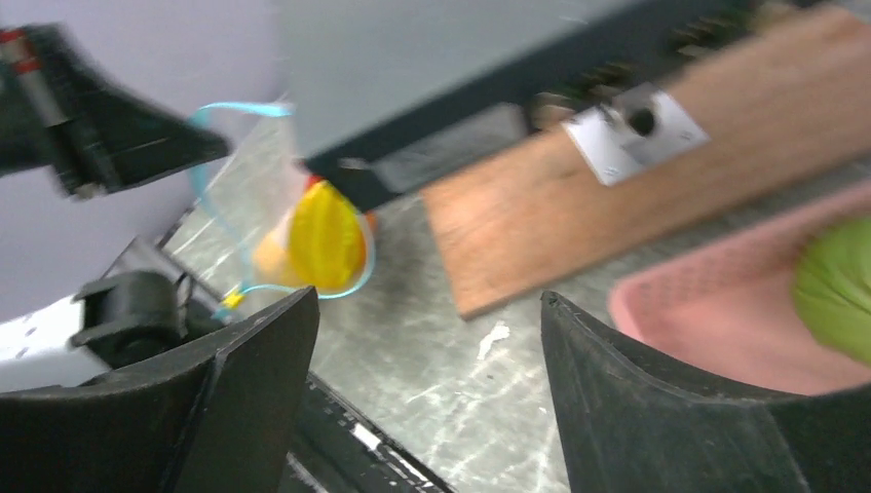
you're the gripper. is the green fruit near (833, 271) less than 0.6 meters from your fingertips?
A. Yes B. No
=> A
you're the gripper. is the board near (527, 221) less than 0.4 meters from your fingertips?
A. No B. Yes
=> B
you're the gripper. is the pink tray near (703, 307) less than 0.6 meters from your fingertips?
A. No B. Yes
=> B
